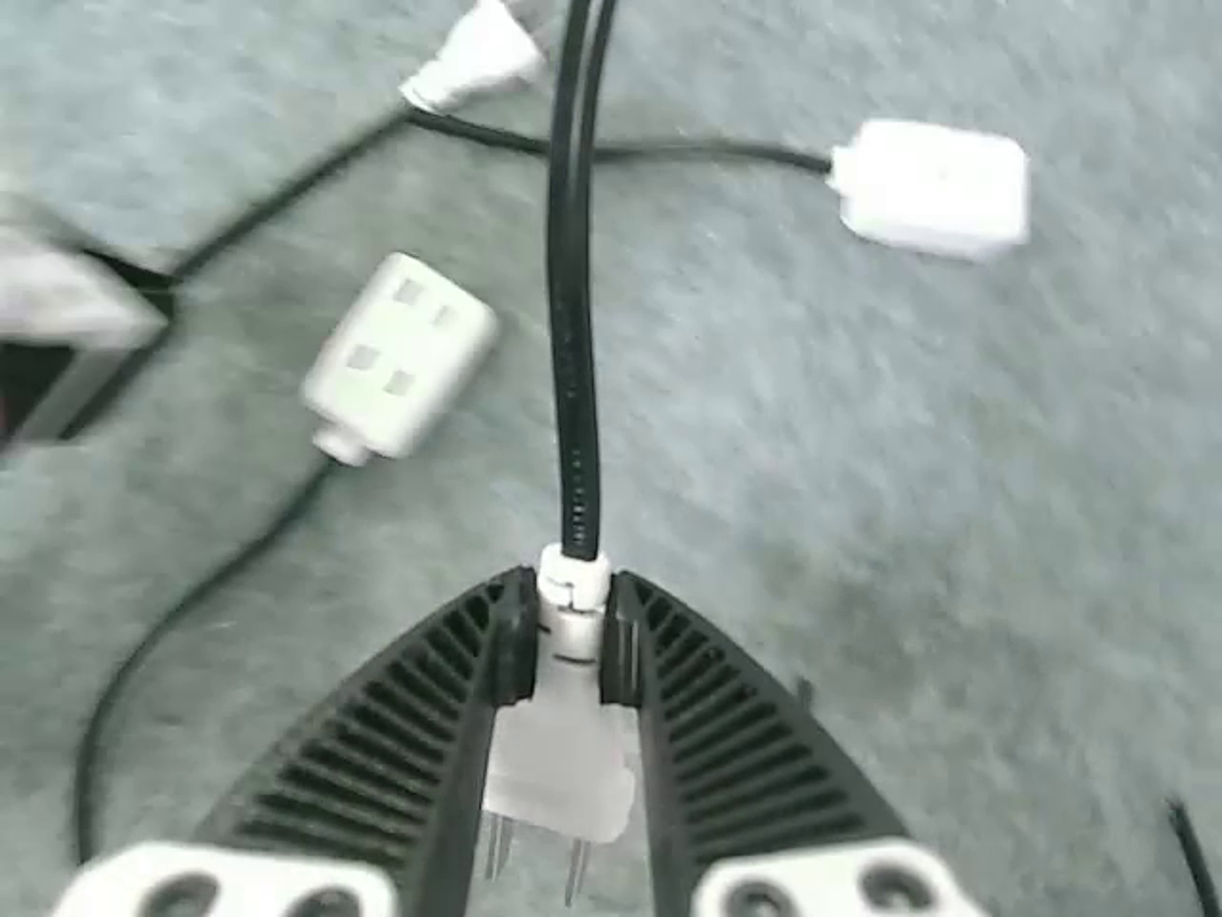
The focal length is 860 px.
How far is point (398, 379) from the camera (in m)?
0.229
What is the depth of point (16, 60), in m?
0.250
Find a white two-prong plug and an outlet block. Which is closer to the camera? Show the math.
White two-prong plug: at (554, 765), depth ≈ 13.0 cm
Outlet block: at (398, 358), depth ≈ 23.0 cm
Compare the depths: 13.0 < 23.0
Closer: white two-prong plug
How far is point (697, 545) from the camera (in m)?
0.251
